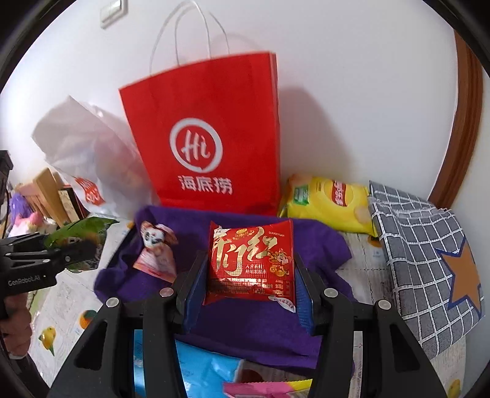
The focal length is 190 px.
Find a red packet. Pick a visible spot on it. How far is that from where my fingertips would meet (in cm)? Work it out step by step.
Where the fingertips would meet: pixel (250, 260), depth ~ 12.9 cm
Red packet: pixel (250, 261), depth ~ 9.7 cm
Forward = object depth - fingertip depth = 9.7 - 12.9 = -3.2 cm
Right of the fingertips ~ 0.0 cm
Down from the fingertips ~ -0.8 cm
Straight-line distance = sqrt(forward**2 + right**2 + down**2) = sqrt((-3.2)**2 + 0.0**2 + (-0.8)**2) = 3.3 cm
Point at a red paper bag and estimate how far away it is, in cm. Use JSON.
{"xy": [205, 122], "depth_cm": 21.6}
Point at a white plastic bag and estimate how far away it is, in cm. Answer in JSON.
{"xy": [104, 169], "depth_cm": 26.9}
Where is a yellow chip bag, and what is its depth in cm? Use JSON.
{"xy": [336, 203], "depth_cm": 30.1}
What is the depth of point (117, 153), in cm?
28.9
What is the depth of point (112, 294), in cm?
22.5
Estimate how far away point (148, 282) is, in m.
0.253
